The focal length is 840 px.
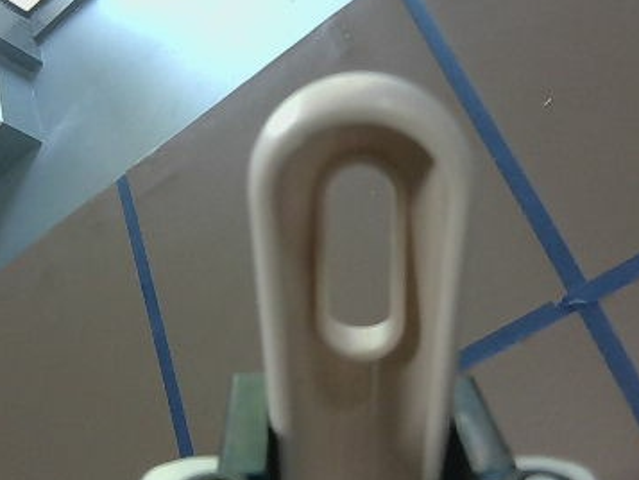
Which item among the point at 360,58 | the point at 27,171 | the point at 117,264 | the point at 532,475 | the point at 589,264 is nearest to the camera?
the point at 532,475

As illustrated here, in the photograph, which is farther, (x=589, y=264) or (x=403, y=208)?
(x=589, y=264)

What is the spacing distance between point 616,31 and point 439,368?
1.119 ft

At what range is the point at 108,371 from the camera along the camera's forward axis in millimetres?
543

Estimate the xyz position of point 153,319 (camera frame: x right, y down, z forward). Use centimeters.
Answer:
(-10.7, 5.1, 53.6)

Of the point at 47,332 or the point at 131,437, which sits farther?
the point at 47,332

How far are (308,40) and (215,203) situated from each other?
0.121m

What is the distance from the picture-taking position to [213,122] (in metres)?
0.561

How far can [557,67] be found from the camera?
17.00 inches

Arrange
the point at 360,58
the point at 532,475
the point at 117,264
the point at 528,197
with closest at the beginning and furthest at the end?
the point at 532,475
the point at 528,197
the point at 360,58
the point at 117,264

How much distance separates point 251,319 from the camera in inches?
19.34

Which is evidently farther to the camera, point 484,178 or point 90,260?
point 90,260

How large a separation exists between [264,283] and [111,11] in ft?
6.532

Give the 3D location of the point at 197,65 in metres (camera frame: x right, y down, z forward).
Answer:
(-0.253, -0.363, 1.723)

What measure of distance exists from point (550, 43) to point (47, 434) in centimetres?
39.9

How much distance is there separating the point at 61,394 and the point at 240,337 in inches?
5.99

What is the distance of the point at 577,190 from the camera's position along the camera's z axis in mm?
406

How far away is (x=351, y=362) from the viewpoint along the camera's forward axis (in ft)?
0.426

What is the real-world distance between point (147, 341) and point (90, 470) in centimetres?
8.7

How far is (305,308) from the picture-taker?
0.126 meters

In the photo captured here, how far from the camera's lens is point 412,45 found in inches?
19.22

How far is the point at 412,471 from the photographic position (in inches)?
5.35

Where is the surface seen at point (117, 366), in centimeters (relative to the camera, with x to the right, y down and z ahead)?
(-13.1, 8.2, 54.0)
